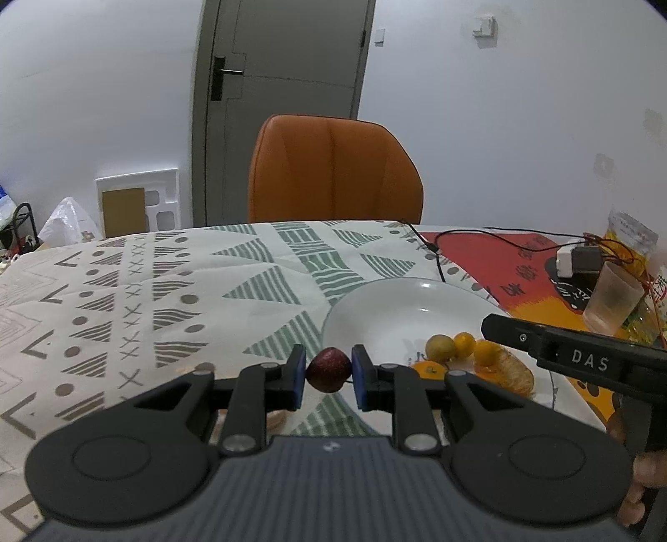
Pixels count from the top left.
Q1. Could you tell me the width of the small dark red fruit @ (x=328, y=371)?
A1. About 1.7 centimeters.

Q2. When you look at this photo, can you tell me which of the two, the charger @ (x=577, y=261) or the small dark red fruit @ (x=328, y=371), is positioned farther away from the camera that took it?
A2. The charger is the more distant one.

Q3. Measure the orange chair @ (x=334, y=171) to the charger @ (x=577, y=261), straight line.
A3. Looks like 60.8 centimeters.

